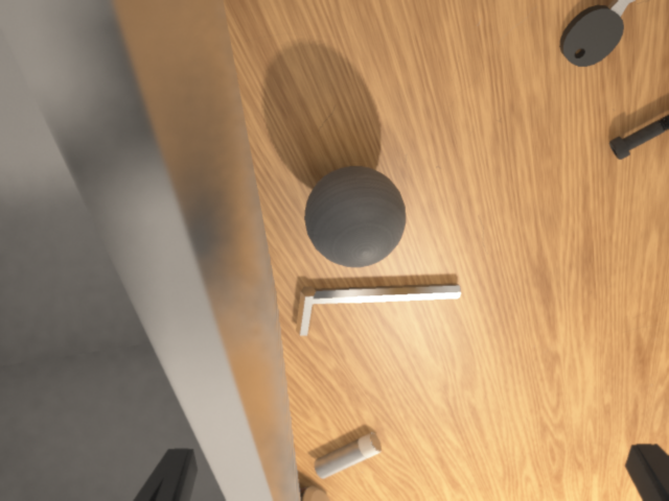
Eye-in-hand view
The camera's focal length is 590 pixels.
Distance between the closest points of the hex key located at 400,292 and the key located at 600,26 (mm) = 123
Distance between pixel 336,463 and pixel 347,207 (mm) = 261
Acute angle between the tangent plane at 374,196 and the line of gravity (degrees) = 26
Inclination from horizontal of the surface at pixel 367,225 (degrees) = 34
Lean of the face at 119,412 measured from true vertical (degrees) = 0
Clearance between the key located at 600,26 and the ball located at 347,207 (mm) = 76
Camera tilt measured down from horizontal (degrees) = 43
